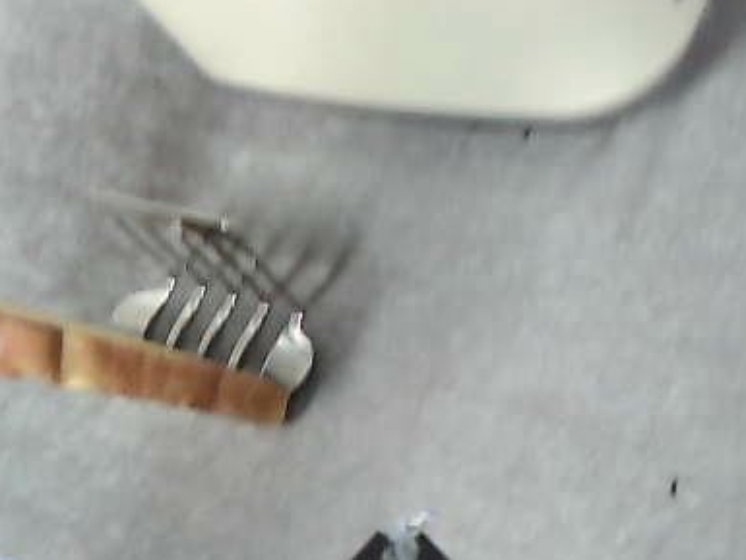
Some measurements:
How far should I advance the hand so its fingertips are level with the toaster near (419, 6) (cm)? 21 centimeters
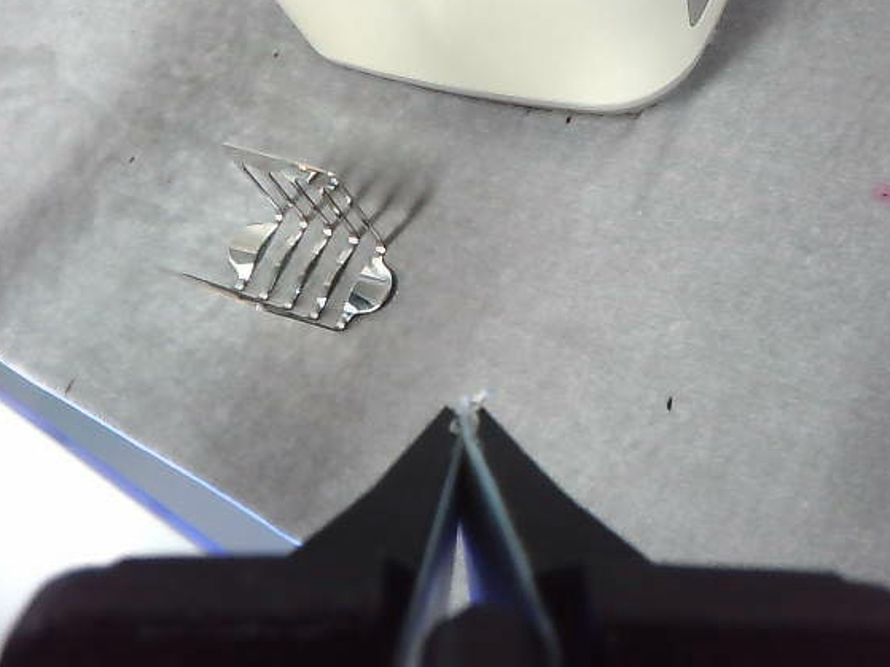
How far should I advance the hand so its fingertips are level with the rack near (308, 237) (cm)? 28 centimeters
